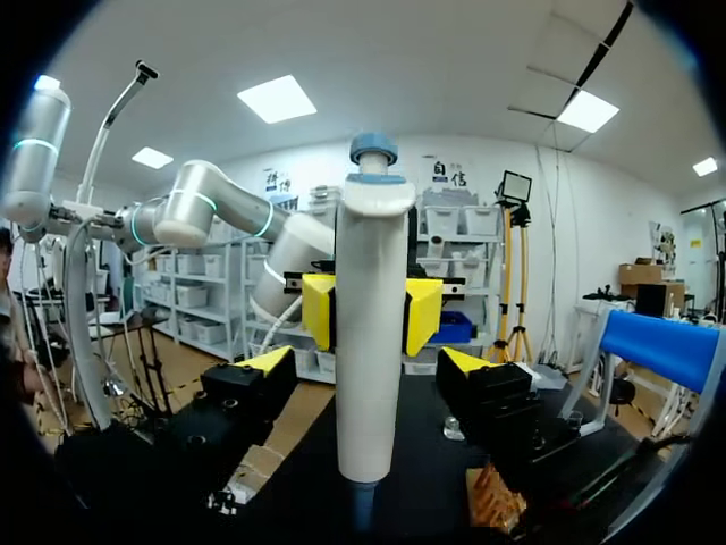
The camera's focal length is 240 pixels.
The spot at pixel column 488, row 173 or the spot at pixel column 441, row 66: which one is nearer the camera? the spot at pixel column 441, row 66
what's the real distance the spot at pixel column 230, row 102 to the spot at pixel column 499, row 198 approx. 8.4 feet
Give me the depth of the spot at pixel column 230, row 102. approx. 5.4 feet
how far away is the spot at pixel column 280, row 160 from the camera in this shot approx. 8.9 feet
